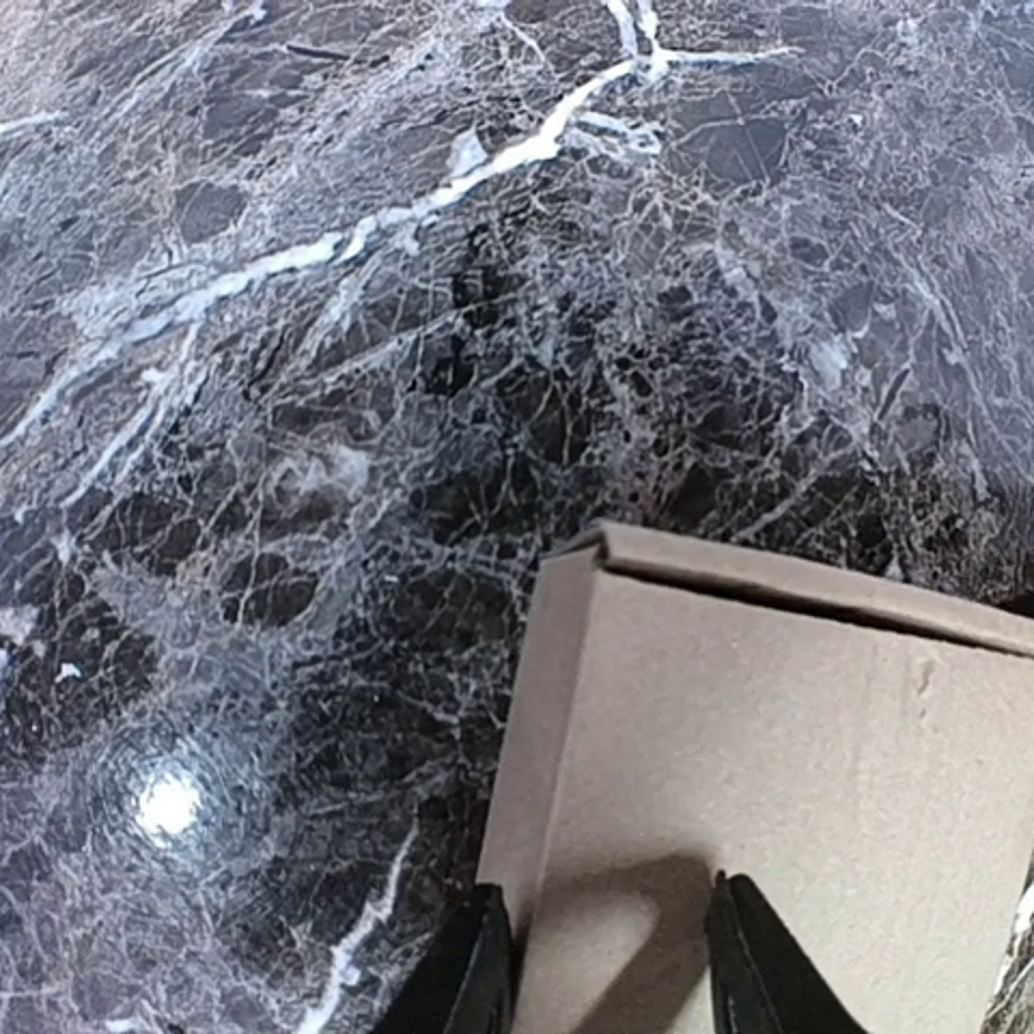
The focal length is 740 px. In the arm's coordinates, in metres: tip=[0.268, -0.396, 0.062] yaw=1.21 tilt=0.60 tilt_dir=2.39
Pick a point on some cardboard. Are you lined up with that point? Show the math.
Cardboard: pixel (817, 731)
Spot straight below the gripper: (613, 911)
Error right in the image ~ 0.029 m
Error up in the image ~ 0.024 m
Image right, in the arm's axes = (cos(yaw), sin(yaw)) = (cos(1.21), sin(1.21)) = (0.353, 0.936)
Image up, in the arm's axes = (-sin(yaw), cos(yaw)) = (-0.936, 0.353)
Move = error right * image right + error up * image up = 0.029 * (0.353, 0.936) + 0.024 * (-0.936, 0.353) = (-0.012, 0.036) m
Goal = tip + move = (0.268, -0.396) + (-0.012, 0.036) = (0.256, -0.360) m
Distance to move = sqrt((-0.012)**2 + 0.036**2) = 0.038 m
Lined up (within 0.02 m)? 0.038 >= 0.02, so no
